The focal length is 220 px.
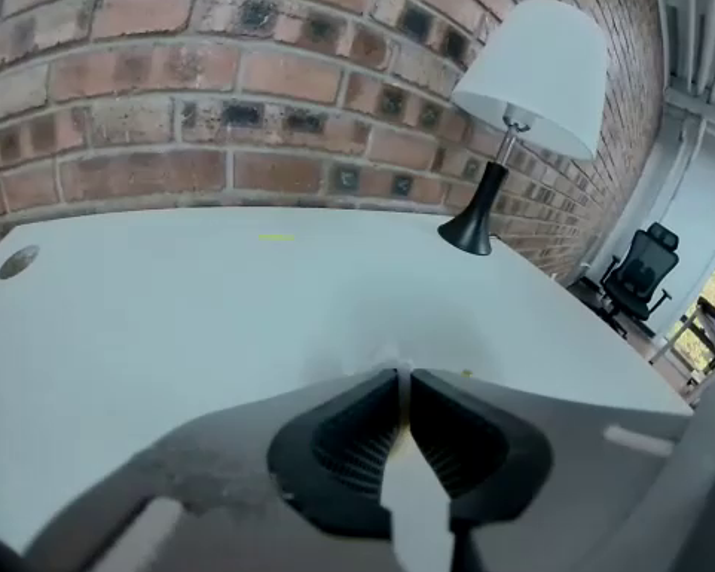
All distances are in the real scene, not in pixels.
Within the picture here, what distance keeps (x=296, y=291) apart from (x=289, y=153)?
190mm

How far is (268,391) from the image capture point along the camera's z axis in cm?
12.4

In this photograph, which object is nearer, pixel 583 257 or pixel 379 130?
pixel 379 130

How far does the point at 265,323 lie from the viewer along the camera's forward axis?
15.8cm

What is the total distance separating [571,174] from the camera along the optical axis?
1.714 feet

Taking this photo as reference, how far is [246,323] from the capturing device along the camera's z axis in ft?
0.506

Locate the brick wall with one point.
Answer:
(210, 31)

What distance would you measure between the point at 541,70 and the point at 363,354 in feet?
1.044

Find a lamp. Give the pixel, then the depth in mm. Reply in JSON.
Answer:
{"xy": [531, 78], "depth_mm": 125}

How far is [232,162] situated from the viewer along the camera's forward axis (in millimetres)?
239

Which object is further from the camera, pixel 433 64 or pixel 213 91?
pixel 433 64

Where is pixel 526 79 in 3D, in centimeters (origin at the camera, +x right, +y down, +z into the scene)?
(16.4, -20.7, 12.9)

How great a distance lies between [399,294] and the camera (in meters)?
0.208

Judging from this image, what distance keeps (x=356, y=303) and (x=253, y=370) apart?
0.303 feet

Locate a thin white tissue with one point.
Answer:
(393,348)

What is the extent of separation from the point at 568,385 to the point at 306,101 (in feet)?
1.352

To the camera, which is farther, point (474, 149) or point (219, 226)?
point (474, 149)

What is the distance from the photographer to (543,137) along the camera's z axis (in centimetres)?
21.1

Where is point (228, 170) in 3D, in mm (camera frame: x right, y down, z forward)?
(-165, -137, 244)

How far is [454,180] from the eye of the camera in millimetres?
377
